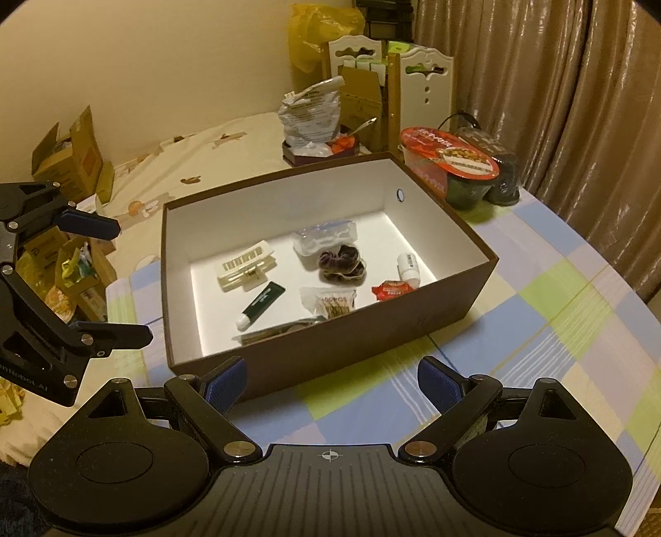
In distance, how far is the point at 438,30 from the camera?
4.335 ft

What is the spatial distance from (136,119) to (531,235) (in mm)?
1732

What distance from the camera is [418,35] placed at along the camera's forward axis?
1.457 meters

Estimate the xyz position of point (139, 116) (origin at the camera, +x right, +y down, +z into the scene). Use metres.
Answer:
(-0.971, -0.875, 1.207)

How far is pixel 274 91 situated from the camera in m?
1.498

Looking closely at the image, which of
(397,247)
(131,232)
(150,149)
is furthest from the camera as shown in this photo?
(150,149)

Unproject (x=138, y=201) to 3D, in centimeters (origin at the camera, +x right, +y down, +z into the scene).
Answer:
(-78.6, -34.5, 107.9)

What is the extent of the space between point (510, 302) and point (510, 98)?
139.7 centimetres

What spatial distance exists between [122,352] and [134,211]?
923 mm

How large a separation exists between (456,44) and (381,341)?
188.5cm

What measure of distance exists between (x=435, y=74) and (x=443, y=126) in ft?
0.806

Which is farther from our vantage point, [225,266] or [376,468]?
[225,266]

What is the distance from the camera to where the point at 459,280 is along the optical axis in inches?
11.48

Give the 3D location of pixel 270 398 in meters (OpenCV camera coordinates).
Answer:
(-0.063, 0.128, 0.324)

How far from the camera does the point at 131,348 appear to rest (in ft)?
0.512

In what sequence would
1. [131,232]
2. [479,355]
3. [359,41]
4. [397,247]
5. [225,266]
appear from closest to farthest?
[479,355]
[225,266]
[397,247]
[131,232]
[359,41]

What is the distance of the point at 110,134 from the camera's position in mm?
1172

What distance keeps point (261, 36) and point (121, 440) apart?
179.4 cm

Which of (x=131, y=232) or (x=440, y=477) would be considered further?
(x=131, y=232)

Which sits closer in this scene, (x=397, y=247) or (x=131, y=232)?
(x=397, y=247)

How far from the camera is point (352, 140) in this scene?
45.19 inches

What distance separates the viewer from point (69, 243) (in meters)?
0.661

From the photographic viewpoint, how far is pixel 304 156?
1.088 m
